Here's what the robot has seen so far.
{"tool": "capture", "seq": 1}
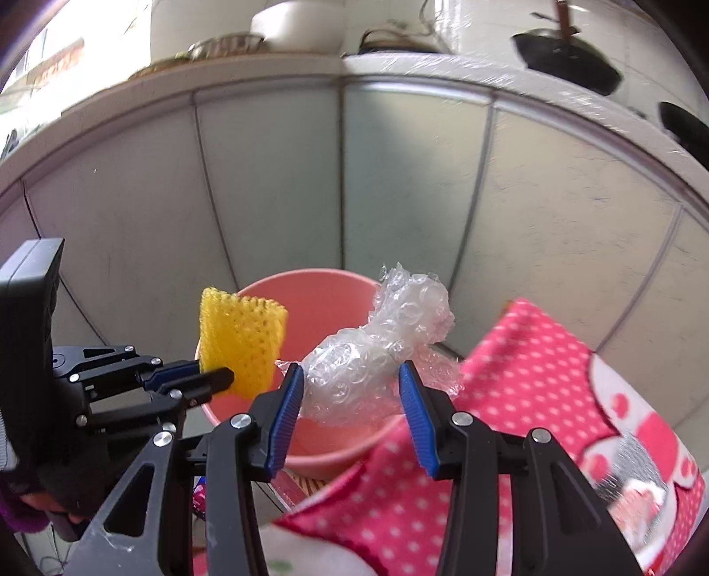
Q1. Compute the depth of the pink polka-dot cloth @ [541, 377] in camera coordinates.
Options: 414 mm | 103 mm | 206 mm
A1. 206 mm

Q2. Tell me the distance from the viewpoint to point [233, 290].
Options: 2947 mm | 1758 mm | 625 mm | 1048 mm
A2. 625 mm

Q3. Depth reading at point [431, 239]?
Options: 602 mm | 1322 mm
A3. 602 mm

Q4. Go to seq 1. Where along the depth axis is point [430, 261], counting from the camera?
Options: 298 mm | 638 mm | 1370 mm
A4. 638 mm

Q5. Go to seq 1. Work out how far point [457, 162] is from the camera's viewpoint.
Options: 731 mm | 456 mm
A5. 456 mm

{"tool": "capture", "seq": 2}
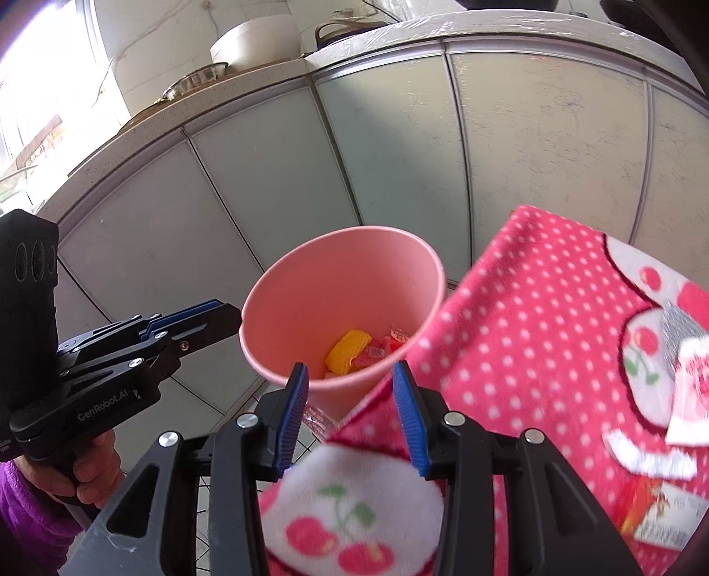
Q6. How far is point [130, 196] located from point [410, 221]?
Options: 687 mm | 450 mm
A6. 687 mm

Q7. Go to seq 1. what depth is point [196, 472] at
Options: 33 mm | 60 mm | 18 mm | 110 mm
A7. 60 mm

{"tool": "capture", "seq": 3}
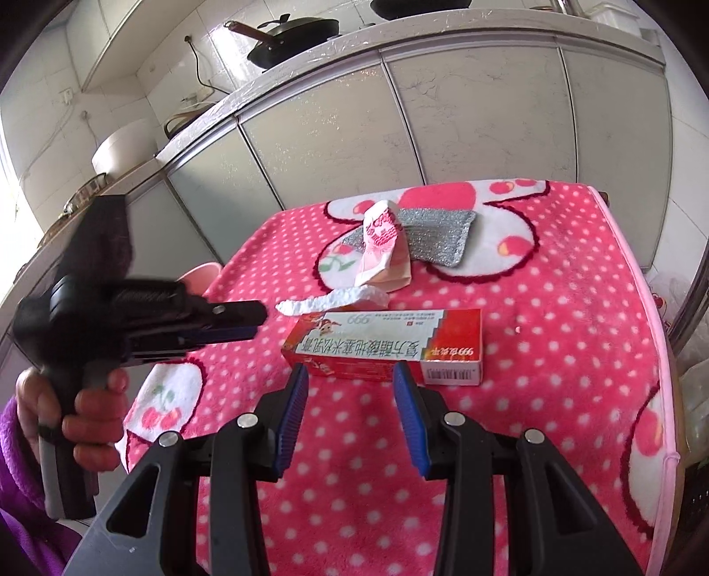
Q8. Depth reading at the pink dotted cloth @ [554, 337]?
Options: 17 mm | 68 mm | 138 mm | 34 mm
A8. 138 mm

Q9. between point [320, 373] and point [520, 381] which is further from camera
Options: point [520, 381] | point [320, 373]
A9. point [320, 373]

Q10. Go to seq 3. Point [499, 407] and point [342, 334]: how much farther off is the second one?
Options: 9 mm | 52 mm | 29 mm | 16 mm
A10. 52 mm

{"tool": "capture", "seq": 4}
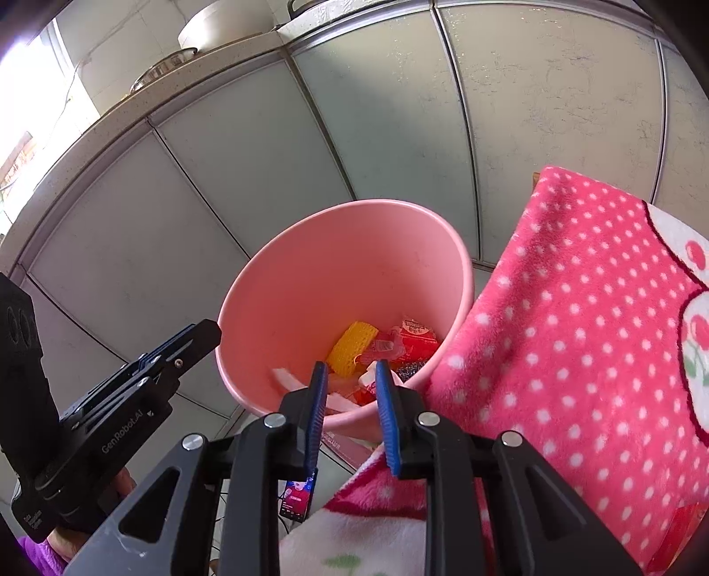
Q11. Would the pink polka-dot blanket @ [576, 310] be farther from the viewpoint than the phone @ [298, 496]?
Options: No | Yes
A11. No

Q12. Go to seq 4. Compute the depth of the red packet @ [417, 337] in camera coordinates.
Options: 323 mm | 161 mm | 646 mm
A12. 323 mm

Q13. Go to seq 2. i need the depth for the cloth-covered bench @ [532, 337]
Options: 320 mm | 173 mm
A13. 173 mm

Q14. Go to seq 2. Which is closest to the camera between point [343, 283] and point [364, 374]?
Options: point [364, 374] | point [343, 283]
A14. point [364, 374]

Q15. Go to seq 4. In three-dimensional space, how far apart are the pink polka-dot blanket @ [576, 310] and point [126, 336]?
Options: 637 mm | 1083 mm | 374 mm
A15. 637 mm

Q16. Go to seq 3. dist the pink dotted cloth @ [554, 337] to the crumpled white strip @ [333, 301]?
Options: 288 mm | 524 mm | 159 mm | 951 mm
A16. 159 mm

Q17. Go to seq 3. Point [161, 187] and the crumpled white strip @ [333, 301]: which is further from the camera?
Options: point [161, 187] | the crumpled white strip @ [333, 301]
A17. point [161, 187]

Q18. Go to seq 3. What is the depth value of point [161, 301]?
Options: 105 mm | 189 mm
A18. 105 mm

